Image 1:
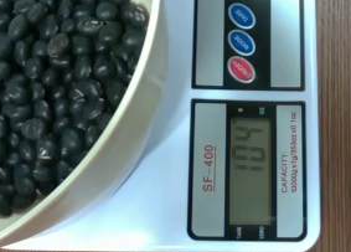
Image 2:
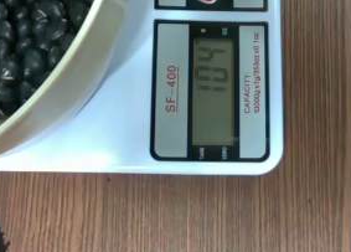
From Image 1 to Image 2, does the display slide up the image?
yes
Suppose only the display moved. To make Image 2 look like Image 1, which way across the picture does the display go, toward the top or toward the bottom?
toward the bottom
